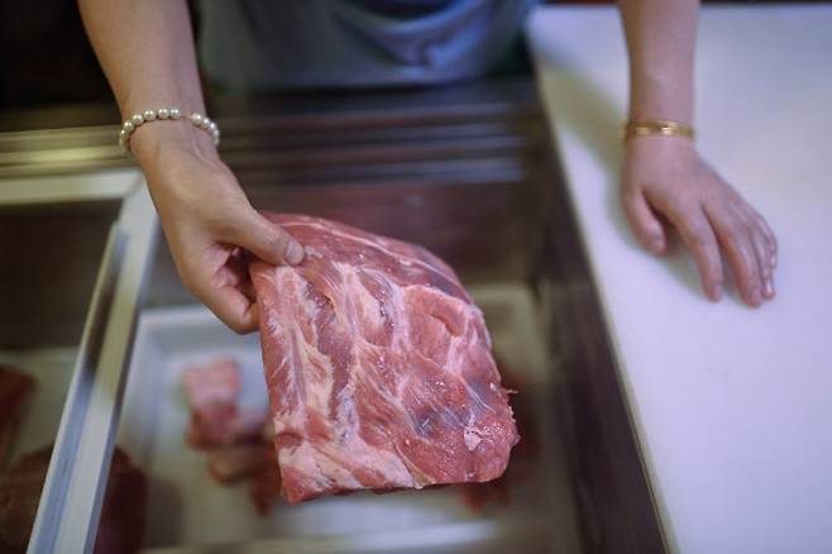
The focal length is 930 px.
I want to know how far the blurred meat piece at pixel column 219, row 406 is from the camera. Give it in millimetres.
The estimated depth of the blurred meat piece at pixel column 219, row 406 from the camera is 846 mm.
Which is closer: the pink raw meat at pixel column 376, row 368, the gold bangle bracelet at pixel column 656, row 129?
For the pink raw meat at pixel column 376, row 368 versus the gold bangle bracelet at pixel column 656, row 129, closer to the camera is the pink raw meat.
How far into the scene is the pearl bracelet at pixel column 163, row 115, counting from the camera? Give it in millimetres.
The z-distance from the camera to the pearl bracelet at pixel column 163, row 115 is 654 mm.
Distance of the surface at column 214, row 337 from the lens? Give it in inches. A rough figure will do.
The distance between the lens and the surface at column 214, row 337 is 35 in.
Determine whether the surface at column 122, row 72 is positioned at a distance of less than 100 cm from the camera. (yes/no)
Yes.
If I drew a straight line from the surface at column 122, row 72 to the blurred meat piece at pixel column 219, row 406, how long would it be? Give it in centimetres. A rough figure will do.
The straight-line distance between the surface at column 122, row 72 and the blurred meat piece at pixel column 219, row 406 is 32 cm.
